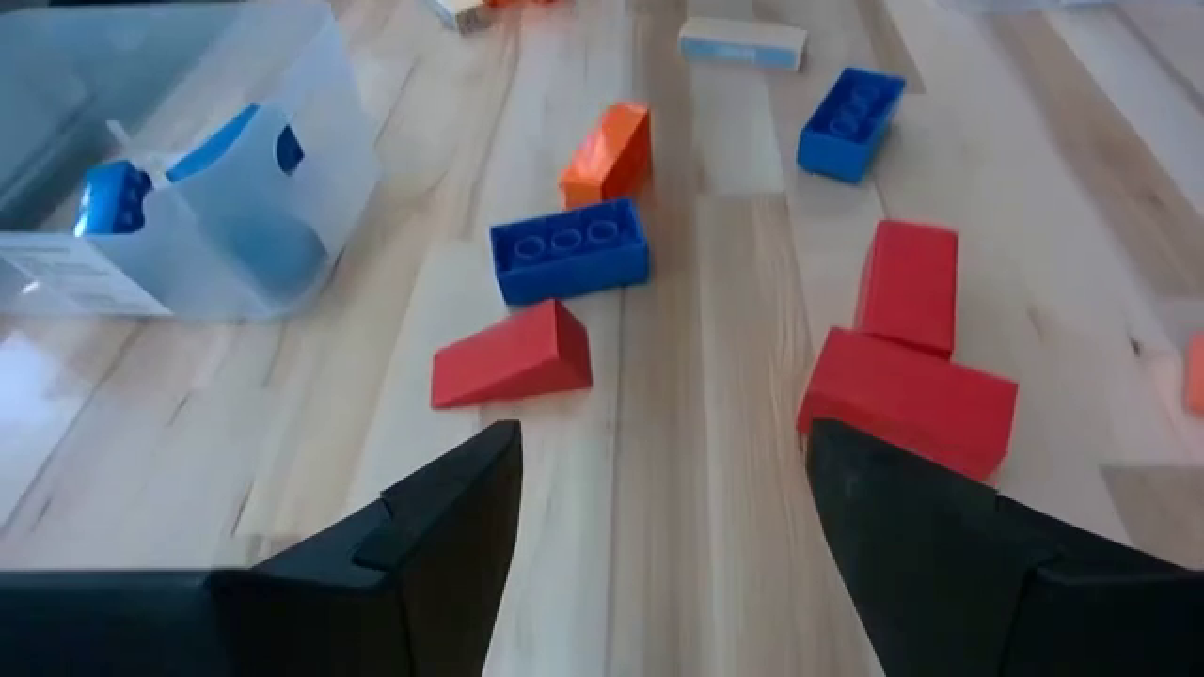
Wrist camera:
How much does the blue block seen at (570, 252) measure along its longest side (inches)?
2.6 in.

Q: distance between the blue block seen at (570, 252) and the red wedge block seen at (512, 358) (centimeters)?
5.6 cm.

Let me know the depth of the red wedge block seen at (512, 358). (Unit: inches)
9.2 in.

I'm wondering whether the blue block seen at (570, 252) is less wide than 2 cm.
No.

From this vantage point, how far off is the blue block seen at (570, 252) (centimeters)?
26.0 cm.

